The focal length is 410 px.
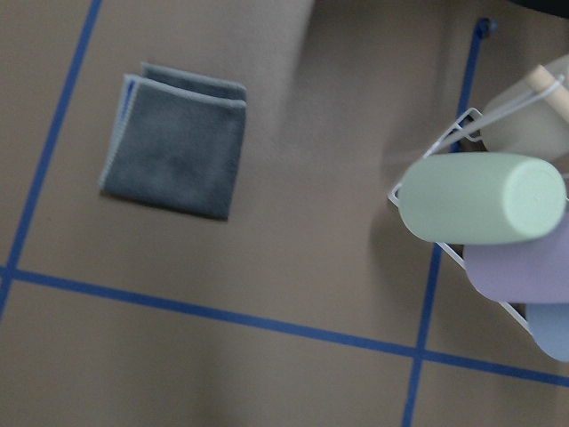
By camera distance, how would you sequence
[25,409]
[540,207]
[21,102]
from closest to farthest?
[540,207] → [25,409] → [21,102]

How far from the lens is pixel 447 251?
0.403 metres

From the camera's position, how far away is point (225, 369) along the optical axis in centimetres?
38.9

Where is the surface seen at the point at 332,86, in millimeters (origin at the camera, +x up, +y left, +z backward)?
(131, -50, -431)

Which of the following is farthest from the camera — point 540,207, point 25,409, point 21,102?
point 21,102

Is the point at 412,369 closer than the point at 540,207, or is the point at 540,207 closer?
the point at 540,207

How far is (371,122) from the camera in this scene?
0.431m

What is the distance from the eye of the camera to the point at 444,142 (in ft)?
1.333

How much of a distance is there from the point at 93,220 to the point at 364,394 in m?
0.311

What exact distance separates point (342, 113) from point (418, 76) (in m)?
0.095

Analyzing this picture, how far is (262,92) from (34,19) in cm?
23.8

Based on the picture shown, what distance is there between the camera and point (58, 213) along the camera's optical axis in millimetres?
390

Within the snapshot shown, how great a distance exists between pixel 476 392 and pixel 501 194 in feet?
0.811

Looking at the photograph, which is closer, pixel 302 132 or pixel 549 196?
pixel 549 196

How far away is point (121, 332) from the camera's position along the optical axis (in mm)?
384

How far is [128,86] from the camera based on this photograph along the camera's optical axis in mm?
400

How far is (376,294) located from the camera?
0.412m

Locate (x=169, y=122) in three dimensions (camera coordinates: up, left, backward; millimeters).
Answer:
(87, 112, -398)

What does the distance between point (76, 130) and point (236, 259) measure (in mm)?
200

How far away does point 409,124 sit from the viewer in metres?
0.435

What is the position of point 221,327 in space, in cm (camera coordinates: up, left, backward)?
(-11.1, 6.1, -39.3)

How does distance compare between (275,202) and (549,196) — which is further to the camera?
(275,202)

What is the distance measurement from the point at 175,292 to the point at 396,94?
0.303 metres
